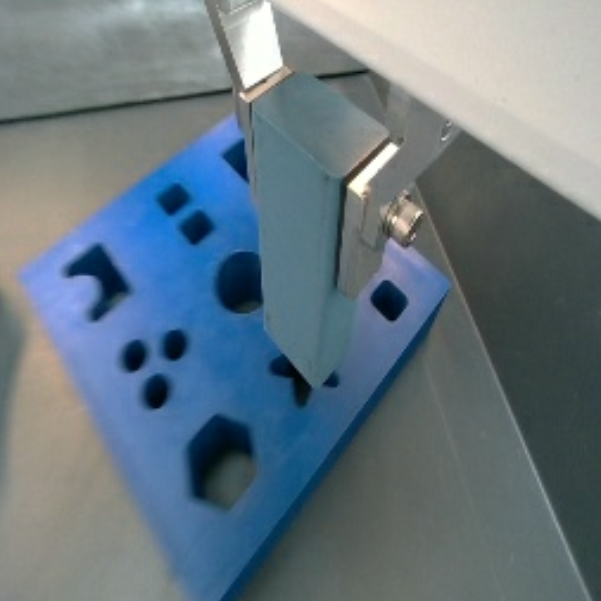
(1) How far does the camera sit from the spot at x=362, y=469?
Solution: 26.7 centimetres.
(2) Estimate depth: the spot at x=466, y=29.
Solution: 7.0 centimetres.
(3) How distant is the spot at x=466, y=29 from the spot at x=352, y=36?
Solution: 2.6 centimetres.
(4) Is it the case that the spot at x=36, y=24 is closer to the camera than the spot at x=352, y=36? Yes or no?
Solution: No.
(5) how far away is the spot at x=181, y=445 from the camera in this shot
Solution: 22.0 centimetres.
